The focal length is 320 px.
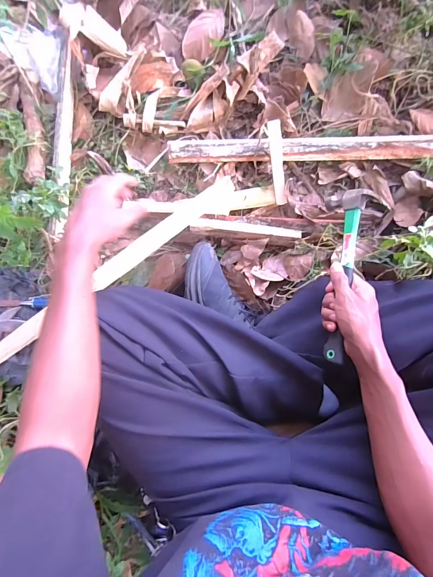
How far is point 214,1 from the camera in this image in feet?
2.150

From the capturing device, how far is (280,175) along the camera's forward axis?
61.9 cm

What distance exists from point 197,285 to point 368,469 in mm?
360

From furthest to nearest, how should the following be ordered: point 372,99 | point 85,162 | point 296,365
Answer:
1. point 85,162
2. point 372,99
3. point 296,365

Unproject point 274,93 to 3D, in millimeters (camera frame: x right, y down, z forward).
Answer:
(118, -400, 654)

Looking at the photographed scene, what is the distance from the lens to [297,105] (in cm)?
63.2

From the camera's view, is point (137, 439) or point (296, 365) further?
point (296, 365)

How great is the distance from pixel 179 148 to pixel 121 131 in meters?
0.137

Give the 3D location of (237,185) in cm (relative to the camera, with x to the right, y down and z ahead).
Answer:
(4.4, -21.2, 66.2)

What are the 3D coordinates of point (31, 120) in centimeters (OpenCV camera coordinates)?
(-38.9, -35.3, 67.2)

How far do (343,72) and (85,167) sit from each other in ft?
1.765

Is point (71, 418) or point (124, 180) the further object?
point (124, 180)

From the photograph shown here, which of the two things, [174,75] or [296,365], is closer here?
[296,365]

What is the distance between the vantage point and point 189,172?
66.8 cm

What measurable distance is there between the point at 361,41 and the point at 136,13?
47.1 centimetres

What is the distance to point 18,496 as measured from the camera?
263 mm

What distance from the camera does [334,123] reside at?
0.624 metres

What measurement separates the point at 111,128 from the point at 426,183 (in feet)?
2.037

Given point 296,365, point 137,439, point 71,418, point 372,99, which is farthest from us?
point 372,99

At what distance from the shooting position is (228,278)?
61.9cm

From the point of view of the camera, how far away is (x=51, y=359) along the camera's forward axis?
1.145ft

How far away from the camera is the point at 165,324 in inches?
18.67

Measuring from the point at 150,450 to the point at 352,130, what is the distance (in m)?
0.672
